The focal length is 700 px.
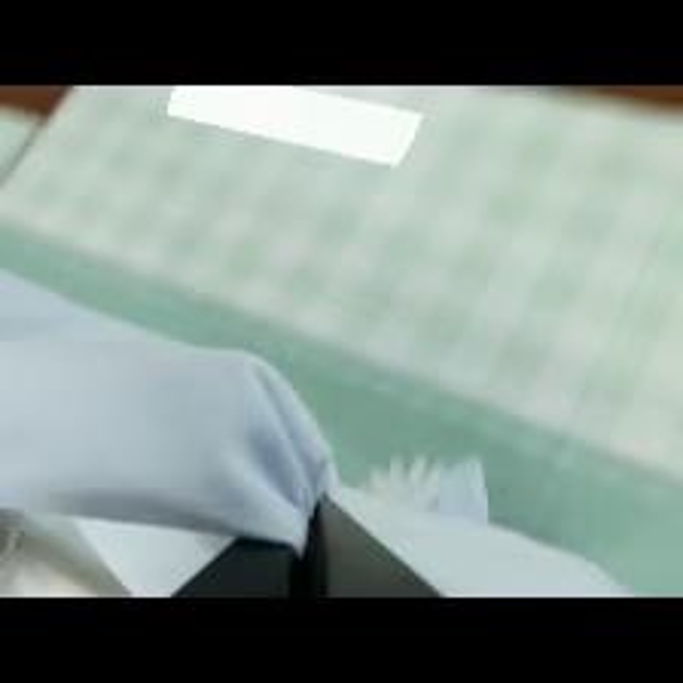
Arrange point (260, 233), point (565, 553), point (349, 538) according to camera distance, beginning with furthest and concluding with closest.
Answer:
point (260, 233) > point (565, 553) > point (349, 538)

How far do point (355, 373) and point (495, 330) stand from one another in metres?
0.137

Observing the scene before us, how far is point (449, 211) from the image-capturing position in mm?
720

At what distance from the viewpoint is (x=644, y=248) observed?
2.126ft

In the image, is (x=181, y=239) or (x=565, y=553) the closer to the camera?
(x=565, y=553)

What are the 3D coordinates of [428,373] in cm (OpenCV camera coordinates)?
(12.4, -0.6, 65.6)

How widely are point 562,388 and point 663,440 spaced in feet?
0.290

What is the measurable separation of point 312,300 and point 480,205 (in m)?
0.196

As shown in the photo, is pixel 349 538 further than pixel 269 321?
No

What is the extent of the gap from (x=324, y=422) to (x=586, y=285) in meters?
0.275

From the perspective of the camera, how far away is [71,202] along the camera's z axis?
2.876 feet

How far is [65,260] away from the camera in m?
0.838

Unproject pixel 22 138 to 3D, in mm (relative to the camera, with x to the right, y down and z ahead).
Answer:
(-372, -328, 953)

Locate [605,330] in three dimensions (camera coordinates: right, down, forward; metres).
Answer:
(0.276, -0.044, 0.626)

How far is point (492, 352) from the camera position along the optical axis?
0.646m

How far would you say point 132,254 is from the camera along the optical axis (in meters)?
0.814

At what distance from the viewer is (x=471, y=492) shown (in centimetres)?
58.4

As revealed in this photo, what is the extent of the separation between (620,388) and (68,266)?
2.011 ft

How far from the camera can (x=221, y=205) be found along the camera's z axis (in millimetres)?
806

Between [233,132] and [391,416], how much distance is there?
422mm

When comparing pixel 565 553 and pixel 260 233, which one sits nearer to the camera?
pixel 565 553

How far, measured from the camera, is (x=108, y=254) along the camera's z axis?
0.824 m

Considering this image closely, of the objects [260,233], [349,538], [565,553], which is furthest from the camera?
[260,233]
